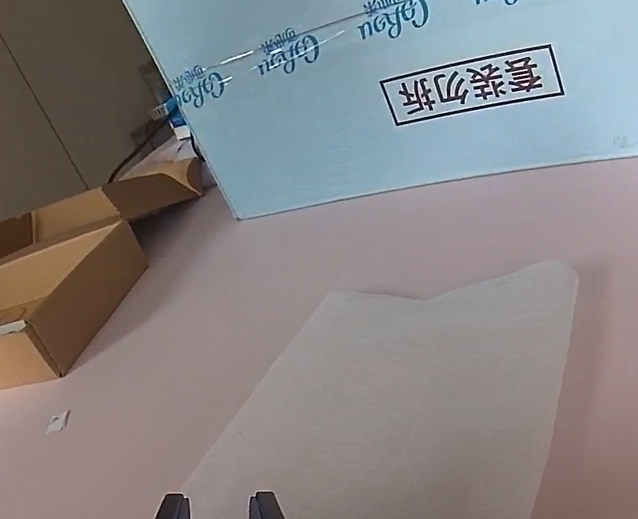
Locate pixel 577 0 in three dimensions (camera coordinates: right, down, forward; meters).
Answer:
(0.172, -0.172, 0.346)

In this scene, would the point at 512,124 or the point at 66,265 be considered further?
the point at 66,265

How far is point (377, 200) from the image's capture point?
0.470 metres

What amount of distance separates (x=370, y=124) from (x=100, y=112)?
85.94 inches

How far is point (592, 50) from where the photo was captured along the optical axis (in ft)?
1.181

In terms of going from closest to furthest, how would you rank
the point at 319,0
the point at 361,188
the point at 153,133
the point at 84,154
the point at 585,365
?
1. the point at 585,365
2. the point at 319,0
3. the point at 361,188
4. the point at 84,154
5. the point at 153,133

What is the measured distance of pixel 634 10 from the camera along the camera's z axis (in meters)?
0.334

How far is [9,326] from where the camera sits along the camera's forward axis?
497 mm

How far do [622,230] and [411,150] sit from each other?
18.1 centimetres

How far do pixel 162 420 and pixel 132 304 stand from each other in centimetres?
17.5

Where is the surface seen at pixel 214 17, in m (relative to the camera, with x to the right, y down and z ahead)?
(-0.072, -0.189, 0.439)

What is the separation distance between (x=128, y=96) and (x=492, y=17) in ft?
7.939

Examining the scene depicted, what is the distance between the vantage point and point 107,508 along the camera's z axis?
0.849ft

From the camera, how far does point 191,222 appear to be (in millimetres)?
592

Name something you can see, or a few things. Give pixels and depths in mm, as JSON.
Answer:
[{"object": "shopping bag", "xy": [395, 404], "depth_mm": 260}]

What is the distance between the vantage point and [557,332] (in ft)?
0.861

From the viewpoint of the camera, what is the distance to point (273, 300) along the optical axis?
0.386 m

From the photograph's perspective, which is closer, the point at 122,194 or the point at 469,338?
the point at 469,338
